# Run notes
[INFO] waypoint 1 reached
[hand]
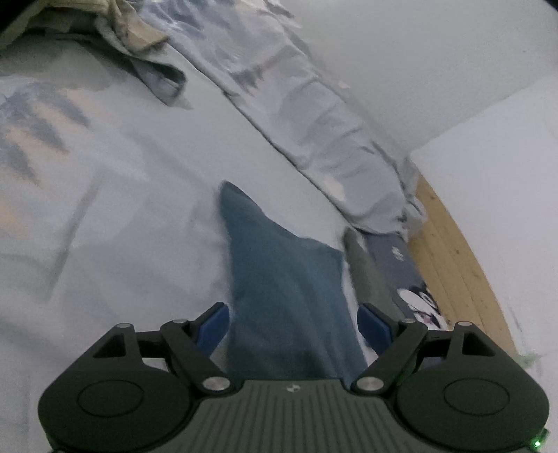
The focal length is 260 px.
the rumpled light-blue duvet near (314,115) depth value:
77.2 cm
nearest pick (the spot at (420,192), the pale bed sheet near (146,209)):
the pale bed sheet near (146,209)
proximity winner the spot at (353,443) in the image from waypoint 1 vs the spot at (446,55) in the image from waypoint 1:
the spot at (353,443) in the image from waypoint 1
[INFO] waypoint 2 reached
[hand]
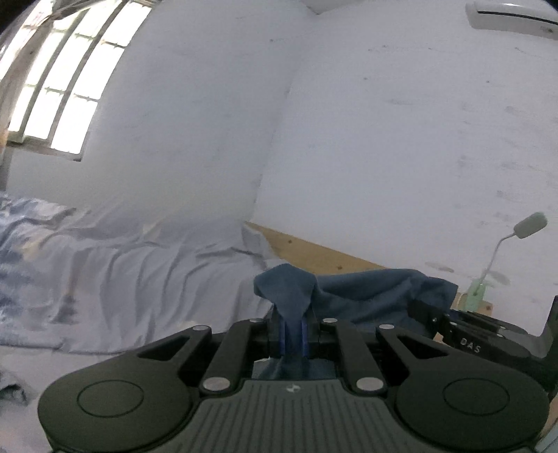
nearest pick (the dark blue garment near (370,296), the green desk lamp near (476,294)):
the dark blue garment
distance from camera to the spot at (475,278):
77.2 cm
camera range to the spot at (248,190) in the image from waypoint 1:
36.0 cm
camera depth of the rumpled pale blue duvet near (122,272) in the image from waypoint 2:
79.9 cm
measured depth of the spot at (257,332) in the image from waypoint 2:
9.7 cm
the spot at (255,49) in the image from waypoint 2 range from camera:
139.3 cm
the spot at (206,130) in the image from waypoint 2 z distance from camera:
136.9 cm
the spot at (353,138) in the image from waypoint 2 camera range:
124.4 cm
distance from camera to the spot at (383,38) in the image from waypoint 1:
96.5 cm
